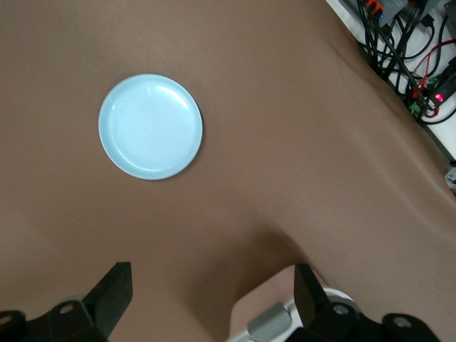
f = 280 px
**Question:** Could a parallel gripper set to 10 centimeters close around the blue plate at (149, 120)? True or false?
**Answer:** False

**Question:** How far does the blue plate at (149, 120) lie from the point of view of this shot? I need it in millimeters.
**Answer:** 503 millimeters

